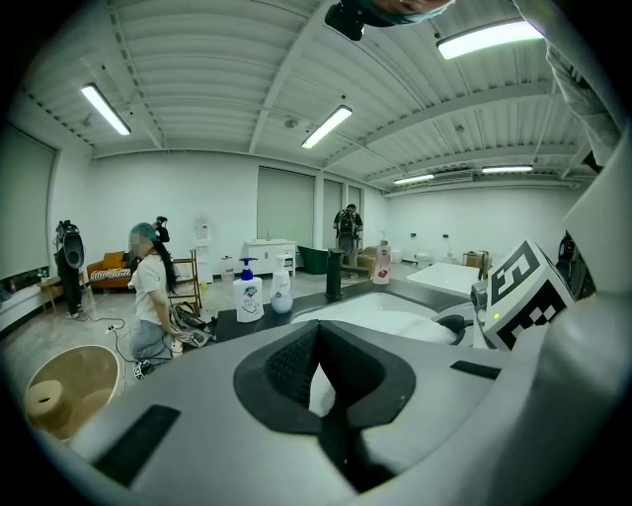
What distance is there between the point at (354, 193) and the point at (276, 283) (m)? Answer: 5.054 m
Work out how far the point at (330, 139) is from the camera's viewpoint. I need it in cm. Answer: 268.3 cm
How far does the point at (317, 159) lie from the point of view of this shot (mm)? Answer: 3599 mm
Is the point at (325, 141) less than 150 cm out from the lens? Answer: No
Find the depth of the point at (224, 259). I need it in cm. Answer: 276.1 cm
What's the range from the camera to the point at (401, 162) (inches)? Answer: 131.7 in
